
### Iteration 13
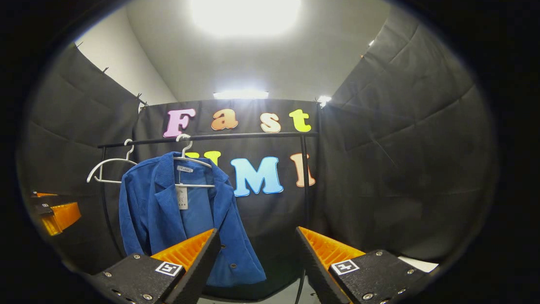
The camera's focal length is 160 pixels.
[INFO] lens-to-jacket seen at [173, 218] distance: 333 mm
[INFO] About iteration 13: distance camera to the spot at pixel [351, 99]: 908 mm

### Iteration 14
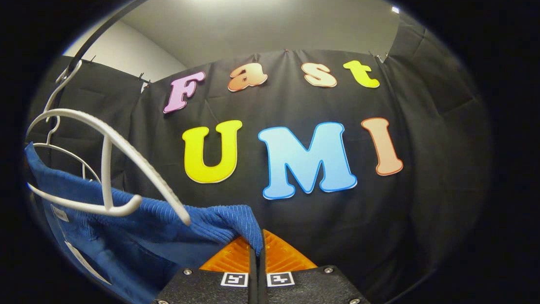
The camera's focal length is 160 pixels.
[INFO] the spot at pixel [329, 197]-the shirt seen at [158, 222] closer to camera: the shirt seen at [158, 222]

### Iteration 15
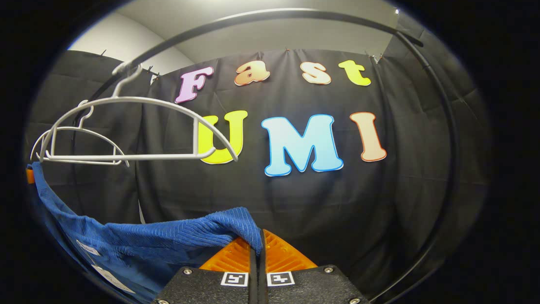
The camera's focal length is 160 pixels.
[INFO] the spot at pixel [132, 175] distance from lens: 659 mm
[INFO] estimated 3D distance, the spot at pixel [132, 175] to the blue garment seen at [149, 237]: 882 mm
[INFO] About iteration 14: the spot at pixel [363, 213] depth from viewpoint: 455 mm

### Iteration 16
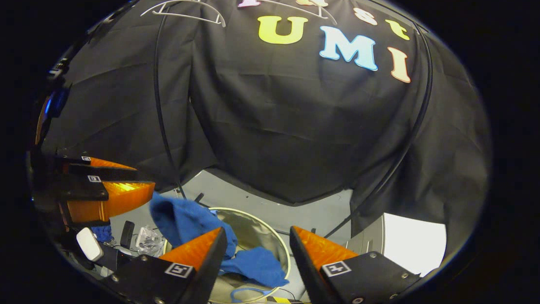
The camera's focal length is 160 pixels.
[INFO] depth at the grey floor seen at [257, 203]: 1022 mm
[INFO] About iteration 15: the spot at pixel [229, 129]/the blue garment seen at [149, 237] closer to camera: the blue garment seen at [149, 237]
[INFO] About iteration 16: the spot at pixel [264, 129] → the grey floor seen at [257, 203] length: 575 mm
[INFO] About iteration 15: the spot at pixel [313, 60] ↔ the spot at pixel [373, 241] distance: 1231 mm
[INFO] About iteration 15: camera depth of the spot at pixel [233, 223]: 120 mm
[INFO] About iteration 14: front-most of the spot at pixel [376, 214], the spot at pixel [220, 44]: the spot at pixel [376, 214]
